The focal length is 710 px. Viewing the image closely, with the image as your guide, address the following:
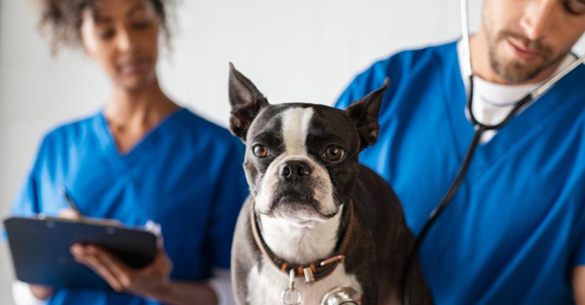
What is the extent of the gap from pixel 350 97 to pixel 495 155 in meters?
0.26

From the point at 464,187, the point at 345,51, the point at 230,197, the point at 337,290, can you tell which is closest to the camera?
the point at 337,290

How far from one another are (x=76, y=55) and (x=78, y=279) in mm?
1161

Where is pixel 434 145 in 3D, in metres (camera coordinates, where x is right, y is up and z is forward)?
(0.24, 0.01, 1.20)

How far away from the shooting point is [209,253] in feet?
5.22

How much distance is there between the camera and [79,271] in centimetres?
145

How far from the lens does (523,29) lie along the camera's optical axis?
110 cm

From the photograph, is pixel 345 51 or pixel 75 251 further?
pixel 345 51

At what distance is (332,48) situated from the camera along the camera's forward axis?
197 cm

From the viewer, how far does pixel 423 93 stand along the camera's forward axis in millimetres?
1245

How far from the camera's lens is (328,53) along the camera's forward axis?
77.5 inches

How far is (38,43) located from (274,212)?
2.11 m

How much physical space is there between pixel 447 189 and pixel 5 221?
817 mm

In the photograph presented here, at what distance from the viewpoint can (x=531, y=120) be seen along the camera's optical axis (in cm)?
119

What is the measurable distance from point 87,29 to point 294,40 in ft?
2.01

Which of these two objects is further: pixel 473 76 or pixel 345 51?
pixel 345 51

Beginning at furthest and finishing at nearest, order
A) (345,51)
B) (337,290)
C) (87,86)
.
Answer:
(87,86), (345,51), (337,290)

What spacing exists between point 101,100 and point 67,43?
0.68 m

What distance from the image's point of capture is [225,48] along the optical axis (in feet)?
7.05

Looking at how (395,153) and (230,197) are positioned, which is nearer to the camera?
(395,153)

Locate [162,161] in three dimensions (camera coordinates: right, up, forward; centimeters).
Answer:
(-28, -2, 157)

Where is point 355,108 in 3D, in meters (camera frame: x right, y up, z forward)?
(0.07, 0.05, 0.73)

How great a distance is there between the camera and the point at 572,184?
1121 mm
